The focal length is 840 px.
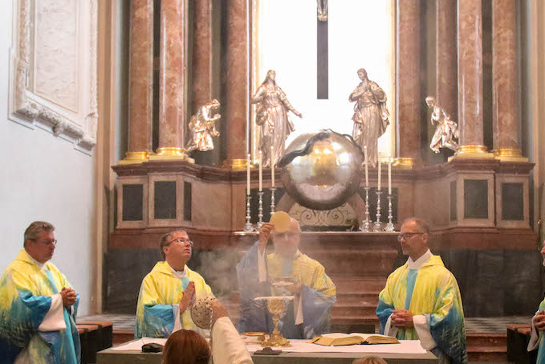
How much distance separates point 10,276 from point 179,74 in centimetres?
851

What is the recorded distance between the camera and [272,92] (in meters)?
13.7

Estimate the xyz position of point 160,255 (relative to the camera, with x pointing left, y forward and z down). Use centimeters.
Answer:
(166, 1248, 108)

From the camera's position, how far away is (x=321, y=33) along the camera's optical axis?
47.5 feet

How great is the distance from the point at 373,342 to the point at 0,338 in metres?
2.29

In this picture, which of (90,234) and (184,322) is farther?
(90,234)

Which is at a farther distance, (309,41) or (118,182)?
(309,41)

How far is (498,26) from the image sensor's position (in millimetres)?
13244

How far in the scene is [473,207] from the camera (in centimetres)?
1246

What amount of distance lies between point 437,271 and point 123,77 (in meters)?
9.85

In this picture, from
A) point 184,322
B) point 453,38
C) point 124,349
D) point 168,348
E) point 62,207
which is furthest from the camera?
point 453,38

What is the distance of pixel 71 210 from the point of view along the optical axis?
40.6 feet

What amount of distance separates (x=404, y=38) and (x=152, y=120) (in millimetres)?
4513

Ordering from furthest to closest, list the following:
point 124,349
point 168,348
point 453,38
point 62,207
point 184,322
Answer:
point 453,38 > point 62,207 > point 184,322 > point 124,349 > point 168,348

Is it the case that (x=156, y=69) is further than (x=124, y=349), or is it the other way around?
(x=156, y=69)

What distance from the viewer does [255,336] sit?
5.16 meters

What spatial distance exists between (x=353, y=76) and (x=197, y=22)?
3083 mm

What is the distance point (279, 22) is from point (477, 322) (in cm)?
728

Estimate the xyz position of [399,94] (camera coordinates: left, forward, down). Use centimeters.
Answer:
(-218, 1442, -150)

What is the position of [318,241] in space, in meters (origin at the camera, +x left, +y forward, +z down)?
(-0.60, 11.03, 0.78)

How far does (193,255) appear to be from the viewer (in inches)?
505

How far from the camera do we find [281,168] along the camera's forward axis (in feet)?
39.8

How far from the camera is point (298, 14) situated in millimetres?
15935
